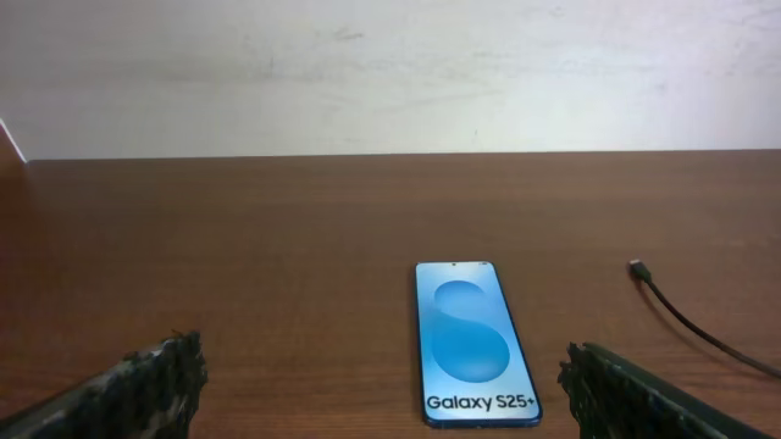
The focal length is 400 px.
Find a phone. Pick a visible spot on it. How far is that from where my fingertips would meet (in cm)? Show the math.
Where the fingertips would meet: pixel (387, 360), depth ~ 9.5 cm
Phone: pixel (478, 392), depth ~ 26.3 cm
Ahead = object depth - fingertip depth = 26.3 - 9.5 = 16.8 cm
Right of the fingertips ~ 5.9 cm
Down from the fingertips ~ 8.1 cm
Distance = sqrt(ahead**2 + right**2 + down**2) = sqrt(16.8**2 + 5.9**2 + 8.1**2) = 19.6 cm
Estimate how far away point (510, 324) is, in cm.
31.1
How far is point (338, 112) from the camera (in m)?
0.59
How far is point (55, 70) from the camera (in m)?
0.55
